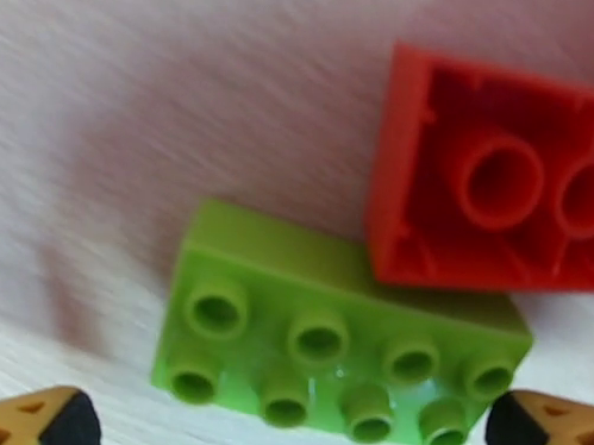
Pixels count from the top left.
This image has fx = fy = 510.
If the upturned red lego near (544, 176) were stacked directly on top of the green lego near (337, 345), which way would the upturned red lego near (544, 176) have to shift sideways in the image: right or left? Left
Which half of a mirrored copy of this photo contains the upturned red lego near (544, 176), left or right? Left
